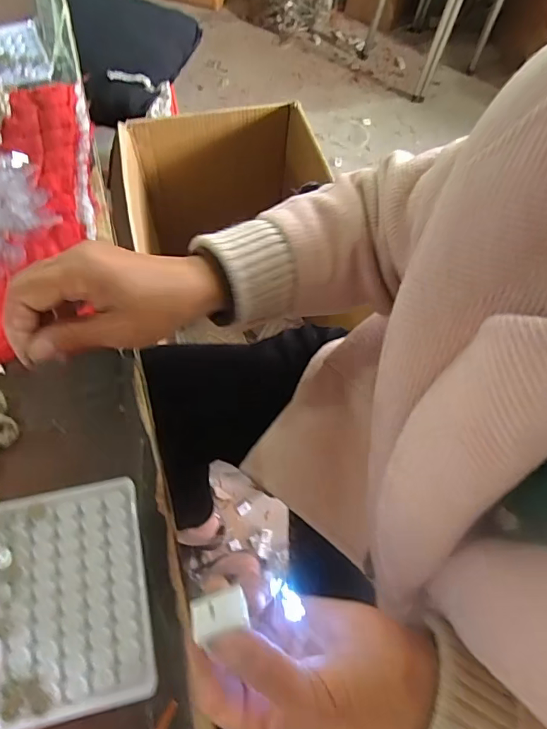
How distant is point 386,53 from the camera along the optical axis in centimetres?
169.4

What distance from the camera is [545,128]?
0.627 ft

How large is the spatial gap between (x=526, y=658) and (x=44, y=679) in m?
0.268

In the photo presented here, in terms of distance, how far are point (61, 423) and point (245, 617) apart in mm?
216

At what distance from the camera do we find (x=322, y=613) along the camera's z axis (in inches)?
10.44

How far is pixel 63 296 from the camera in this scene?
273mm

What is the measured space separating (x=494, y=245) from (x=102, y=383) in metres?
0.294

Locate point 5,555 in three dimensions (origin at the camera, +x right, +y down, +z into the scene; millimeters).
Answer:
(-175, 124, 302)

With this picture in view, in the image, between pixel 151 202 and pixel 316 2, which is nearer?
pixel 151 202

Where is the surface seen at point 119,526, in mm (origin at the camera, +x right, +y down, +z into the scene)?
(-106, 111, 318)

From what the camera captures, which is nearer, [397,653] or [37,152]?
[397,653]

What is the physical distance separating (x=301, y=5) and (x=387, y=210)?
1783 millimetres

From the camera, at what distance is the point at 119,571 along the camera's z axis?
30.8 cm

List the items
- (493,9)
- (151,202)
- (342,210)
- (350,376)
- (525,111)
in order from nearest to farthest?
(525,111), (342,210), (350,376), (151,202), (493,9)

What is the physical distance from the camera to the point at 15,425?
0.350 m

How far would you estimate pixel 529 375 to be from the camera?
0.183 metres

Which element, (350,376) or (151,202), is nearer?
(350,376)

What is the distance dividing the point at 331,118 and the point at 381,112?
18.7 centimetres

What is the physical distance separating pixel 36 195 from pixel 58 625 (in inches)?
14.18

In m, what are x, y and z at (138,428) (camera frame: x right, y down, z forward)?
(-0.105, 0.050, 0.360)

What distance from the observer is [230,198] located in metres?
0.969

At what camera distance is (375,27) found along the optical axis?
1.677 metres

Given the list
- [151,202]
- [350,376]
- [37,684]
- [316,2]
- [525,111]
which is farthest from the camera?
[316,2]
